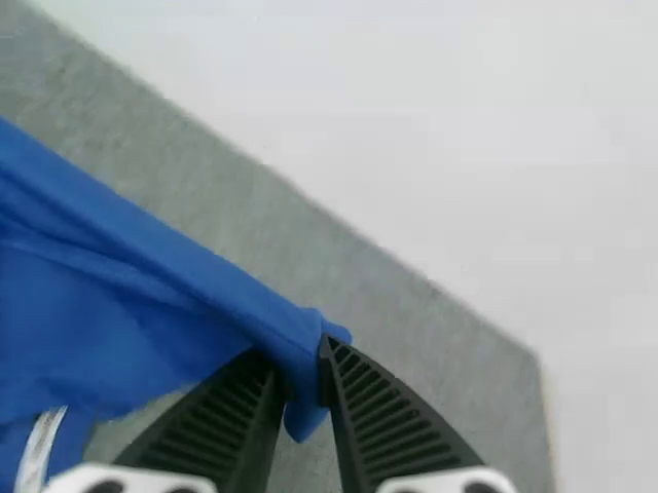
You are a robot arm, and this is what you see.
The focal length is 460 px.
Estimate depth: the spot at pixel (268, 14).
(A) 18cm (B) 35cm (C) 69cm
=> B
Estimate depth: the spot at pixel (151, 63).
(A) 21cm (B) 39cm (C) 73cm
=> B
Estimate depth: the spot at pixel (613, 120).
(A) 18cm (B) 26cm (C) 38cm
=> C
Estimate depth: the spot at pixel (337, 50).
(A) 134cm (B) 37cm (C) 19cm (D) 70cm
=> B
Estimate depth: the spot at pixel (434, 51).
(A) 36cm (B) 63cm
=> A
